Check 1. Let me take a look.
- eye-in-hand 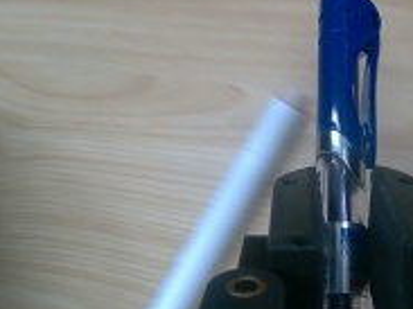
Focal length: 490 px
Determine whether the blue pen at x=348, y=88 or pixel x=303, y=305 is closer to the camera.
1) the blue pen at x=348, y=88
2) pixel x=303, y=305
2
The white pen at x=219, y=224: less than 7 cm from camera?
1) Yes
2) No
2
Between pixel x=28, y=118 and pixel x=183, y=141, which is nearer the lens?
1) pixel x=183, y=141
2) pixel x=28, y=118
1
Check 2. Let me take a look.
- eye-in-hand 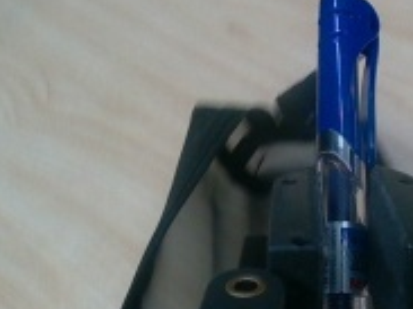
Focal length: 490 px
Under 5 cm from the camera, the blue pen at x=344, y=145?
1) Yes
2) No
2
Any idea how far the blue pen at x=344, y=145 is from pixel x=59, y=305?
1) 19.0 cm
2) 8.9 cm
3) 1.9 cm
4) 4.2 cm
1
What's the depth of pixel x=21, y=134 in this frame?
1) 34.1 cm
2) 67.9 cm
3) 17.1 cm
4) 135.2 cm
1
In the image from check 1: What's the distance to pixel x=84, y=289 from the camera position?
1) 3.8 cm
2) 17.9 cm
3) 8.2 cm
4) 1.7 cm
2
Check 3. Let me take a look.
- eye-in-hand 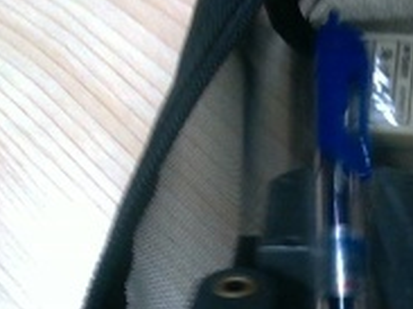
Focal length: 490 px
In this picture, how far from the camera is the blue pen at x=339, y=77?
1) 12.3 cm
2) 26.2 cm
1
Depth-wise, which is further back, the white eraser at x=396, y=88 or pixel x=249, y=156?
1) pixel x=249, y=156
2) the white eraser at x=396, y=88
1
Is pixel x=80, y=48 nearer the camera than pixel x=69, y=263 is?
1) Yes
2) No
2
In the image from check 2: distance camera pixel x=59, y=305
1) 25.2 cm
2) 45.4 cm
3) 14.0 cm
1
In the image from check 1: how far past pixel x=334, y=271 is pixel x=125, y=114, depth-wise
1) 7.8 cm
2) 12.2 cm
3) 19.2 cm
2
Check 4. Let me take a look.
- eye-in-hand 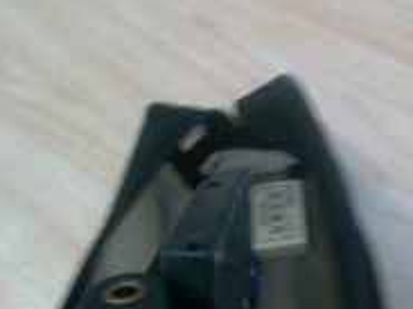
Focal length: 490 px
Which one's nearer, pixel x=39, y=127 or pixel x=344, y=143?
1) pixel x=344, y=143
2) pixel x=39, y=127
1
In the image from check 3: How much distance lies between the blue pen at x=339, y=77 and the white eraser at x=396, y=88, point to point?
2.1 cm
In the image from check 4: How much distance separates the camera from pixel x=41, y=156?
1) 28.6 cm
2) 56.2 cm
1
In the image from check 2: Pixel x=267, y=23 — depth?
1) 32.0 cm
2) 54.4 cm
1
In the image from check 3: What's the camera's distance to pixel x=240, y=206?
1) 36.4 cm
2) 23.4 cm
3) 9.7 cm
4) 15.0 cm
4
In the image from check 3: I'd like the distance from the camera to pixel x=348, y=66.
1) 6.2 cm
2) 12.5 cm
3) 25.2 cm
2
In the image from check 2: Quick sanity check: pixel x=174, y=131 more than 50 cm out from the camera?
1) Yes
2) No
2
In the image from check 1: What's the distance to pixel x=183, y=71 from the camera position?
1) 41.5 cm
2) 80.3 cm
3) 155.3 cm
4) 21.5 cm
4
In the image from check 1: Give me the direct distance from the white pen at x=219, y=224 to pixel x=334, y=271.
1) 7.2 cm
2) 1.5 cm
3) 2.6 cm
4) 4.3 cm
1
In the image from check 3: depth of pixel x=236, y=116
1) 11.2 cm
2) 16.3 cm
2
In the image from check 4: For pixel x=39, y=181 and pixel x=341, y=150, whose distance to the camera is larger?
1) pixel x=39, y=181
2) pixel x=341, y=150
1
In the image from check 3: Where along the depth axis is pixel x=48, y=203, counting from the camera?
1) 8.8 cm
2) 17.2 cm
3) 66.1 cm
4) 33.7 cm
2
